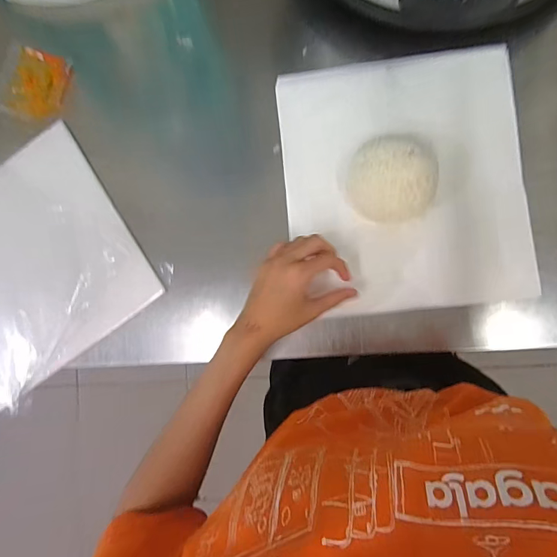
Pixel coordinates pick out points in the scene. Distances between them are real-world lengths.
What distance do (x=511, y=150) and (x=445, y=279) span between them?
0.508ft

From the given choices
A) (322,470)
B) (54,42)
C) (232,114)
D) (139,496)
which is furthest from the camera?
(232,114)

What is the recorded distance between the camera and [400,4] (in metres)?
0.386

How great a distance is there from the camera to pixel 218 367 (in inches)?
14.44

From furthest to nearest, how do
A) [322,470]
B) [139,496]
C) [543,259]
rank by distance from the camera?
1. [543,259]
2. [139,496]
3. [322,470]

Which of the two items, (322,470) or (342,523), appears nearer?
(342,523)

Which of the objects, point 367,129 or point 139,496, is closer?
point 139,496

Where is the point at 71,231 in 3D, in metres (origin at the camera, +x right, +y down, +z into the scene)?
(-0.254, -0.057, 0.474)

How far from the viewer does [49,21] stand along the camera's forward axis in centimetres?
54.3

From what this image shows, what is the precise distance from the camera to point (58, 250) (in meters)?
0.471

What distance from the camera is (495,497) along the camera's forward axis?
185mm

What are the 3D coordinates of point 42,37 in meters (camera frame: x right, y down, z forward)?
(-0.347, -0.353, 0.574)

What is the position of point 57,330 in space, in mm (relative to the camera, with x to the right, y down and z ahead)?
(-265, 63, 461)

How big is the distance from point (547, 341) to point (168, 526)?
0.425m

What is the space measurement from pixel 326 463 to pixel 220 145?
675 mm

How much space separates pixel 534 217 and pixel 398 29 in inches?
9.73

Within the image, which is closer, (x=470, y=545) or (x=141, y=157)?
(x=470, y=545)

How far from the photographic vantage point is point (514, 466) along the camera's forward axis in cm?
19.4

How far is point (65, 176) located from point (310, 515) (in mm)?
466

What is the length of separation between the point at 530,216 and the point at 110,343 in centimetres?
48.9

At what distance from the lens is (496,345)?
1.409 feet

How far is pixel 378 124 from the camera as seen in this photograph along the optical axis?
443 mm

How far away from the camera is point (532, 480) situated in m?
0.184
